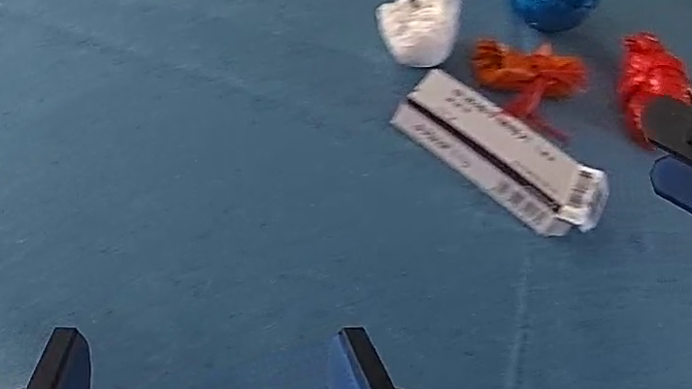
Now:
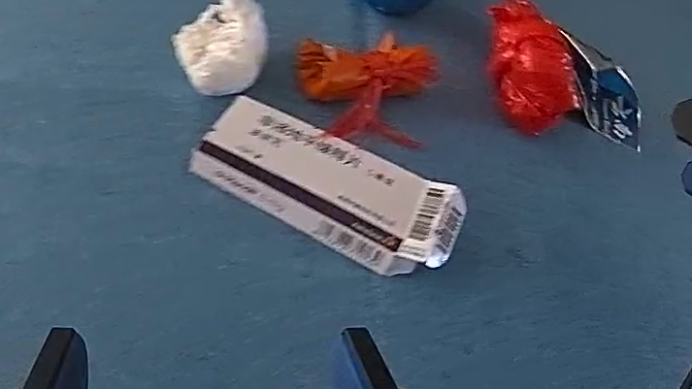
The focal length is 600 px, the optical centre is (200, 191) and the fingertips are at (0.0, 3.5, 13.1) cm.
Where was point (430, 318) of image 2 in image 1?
[574, 276]
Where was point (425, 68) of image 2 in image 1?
[578, 76]
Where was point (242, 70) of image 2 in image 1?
[438, 47]
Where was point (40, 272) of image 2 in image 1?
[262, 182]
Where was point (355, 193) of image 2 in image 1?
[527, 162]
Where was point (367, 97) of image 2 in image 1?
[530, 91]
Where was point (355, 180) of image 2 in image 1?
[526, 153]
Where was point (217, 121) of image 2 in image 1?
[418, 85]
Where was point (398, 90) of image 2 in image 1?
[554, 91]
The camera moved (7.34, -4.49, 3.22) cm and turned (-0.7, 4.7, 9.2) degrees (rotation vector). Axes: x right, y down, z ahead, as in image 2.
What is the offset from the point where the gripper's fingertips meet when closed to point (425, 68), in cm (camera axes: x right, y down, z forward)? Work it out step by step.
Match in image 1: (578, 76)
Lens distortion: too large to triangulate
Depth ≈ 30.8 cm
Right of the camera ≈ 12.4 cm
Down from the camera ≈ -6.8 cm
From the fingertips = (right, down, depth) − fingertips = (12.4, -6.8, 30.8) − (0.0, 3.5, 13.1) = (12.4, -10.3, 17.7) cm
Between the fingers? no
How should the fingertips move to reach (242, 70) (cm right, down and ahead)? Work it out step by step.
Match in image 1: (438, 47)
Lens distortion: too large to triangulate
Depth ≈ 29.8 cm
Right of the camera = (x − centre x) × depth ÷ focal length = (242 − 200) × 29.8 ÷ 600 = 2.1 cm
Down from the camera = (y − centre y) × depth ÷ focal length = (70 − 191) × 29.8 ÷ 600 = -6.0 cm
From the fingertips = (right, down, depth) − fingertips = (2.1, -6.0, 29.8) − (0.0, 3.5, 13.1) = (2.1, -9.5, 16.7) cm
Between the fingers? no
